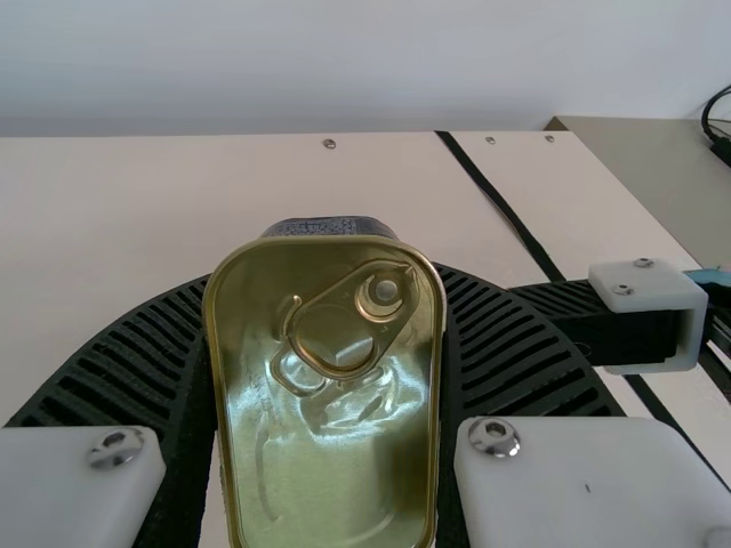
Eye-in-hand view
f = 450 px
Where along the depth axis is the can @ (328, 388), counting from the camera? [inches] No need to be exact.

4 in.

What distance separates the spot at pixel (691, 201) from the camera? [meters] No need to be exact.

0.84 m.

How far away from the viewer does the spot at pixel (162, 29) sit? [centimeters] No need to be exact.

37 cm.

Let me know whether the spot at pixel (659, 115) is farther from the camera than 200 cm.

No.

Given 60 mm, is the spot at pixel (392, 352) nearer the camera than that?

No.

